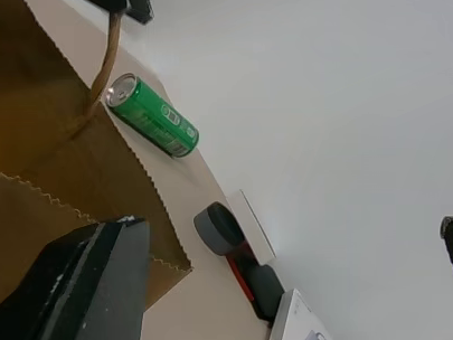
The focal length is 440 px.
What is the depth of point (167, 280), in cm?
11.4
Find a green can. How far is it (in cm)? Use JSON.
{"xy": [132, 100], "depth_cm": 56.9}
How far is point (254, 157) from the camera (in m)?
0.81
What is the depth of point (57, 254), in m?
0.07
